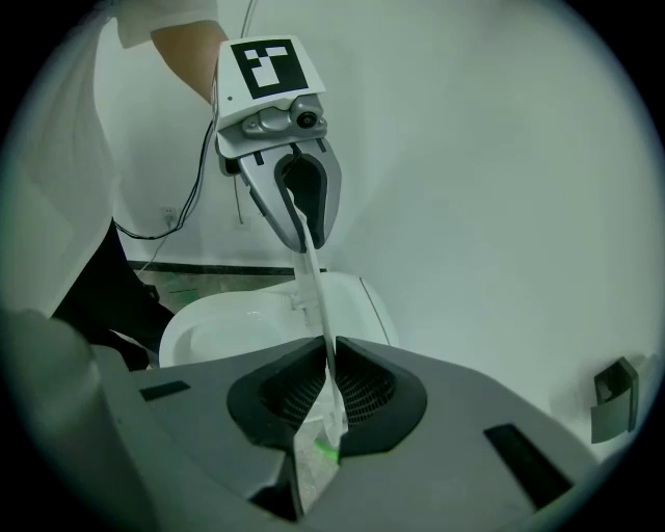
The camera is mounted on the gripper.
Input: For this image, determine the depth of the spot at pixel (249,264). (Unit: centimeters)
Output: 88.8 cm.
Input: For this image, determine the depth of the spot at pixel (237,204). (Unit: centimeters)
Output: 57.4 cm.
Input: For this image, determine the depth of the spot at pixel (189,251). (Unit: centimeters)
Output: 65.0 cm.
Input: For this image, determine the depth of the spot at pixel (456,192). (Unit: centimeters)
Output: 42.9 cm.
